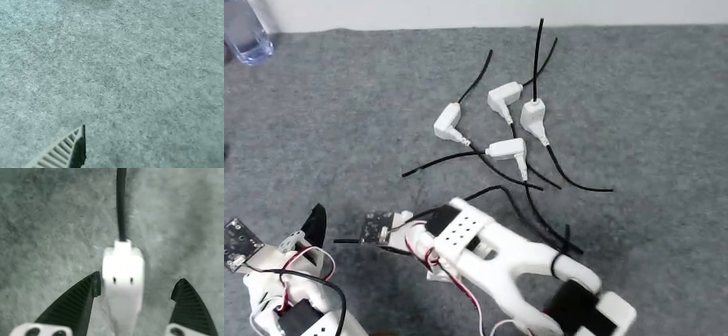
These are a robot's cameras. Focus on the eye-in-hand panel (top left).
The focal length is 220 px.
[request] How much more distant than pixel (88, 94) is pixel (100, 40)?
[reply] 3.7 centimeters.
[request] Camera-wise, pixel (89, 52) or pixel (63, 102), which is closer?
[reply] Pixel (63, 102).
[request] Of pixel (98, 34) and pixel (0, 85), which is a longer way from the camera?
[reply] Pixel (98, 34).
[request] what depth is pixel (159, 92) at
[reply] 20.5 centimeters.
